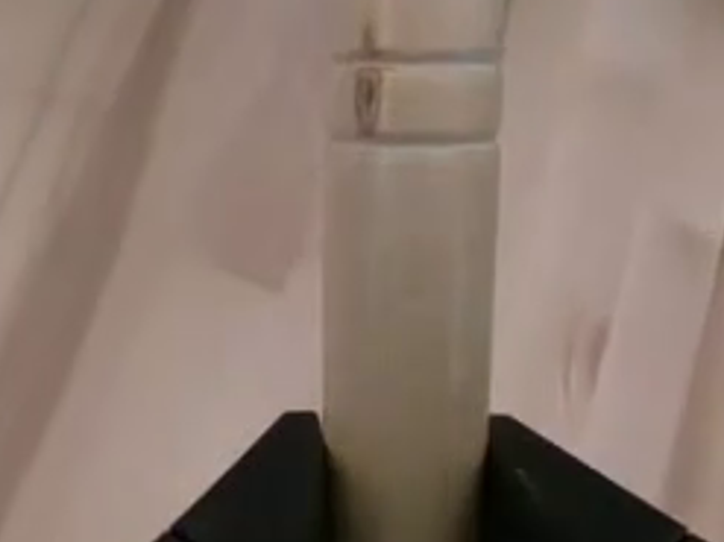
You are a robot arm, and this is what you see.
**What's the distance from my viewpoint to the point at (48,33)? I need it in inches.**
15.2 inches

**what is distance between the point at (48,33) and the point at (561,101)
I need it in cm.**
23.1 centimeters

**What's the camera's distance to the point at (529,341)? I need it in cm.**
40.7 centimeters

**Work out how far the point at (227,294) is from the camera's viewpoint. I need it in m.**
0.376 meters

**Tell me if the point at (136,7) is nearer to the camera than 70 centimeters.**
yes

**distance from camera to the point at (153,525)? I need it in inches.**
13.4 inches

